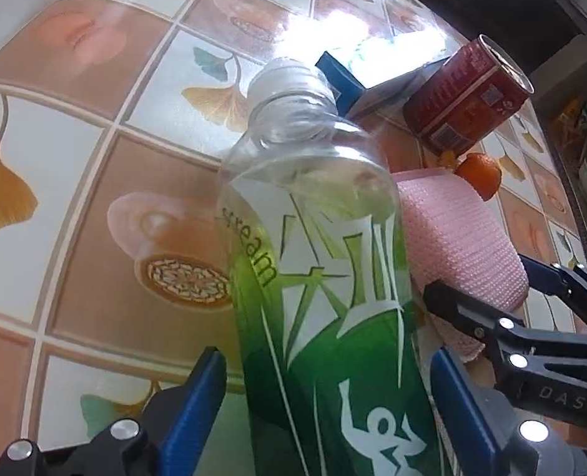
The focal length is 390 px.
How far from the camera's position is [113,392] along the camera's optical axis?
0.379 ft

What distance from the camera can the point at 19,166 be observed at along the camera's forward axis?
0.417ft

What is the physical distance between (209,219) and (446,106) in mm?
192

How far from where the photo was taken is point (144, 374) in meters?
0.124

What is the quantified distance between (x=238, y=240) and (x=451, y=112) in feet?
0.696

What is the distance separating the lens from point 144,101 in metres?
0.175

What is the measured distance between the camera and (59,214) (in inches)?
5.15

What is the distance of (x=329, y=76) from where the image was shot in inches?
7.75

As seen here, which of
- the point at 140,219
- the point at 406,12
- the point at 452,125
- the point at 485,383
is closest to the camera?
the point at 140,219

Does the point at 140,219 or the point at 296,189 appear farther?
the point at 140,219

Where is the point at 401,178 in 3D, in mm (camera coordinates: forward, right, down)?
(196, 57, -32)

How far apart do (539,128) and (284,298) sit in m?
0.588

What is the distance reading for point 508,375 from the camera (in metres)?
0.124

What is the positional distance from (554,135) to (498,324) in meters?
1.087

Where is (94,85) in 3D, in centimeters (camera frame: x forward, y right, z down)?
(16.2, -10.0, -7.6)

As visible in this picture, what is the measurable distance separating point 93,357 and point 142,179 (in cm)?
7.8

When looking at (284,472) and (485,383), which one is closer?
(284,472)

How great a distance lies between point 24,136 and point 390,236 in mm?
154

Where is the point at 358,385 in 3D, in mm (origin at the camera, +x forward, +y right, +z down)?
(88, 16, 36)

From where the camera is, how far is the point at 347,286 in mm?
99

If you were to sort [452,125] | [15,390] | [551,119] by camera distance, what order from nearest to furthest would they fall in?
[15,390]
[452,125]
[551,119]

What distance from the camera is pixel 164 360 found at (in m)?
0.130

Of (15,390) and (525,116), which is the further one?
(525,116)
